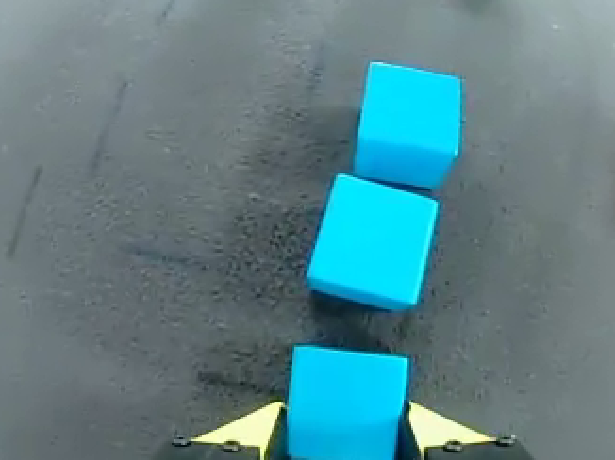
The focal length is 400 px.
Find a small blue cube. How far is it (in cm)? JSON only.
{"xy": [346, 394], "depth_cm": 9.5}
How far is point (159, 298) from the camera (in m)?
0.129
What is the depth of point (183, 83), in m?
0.147
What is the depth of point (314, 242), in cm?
13.5
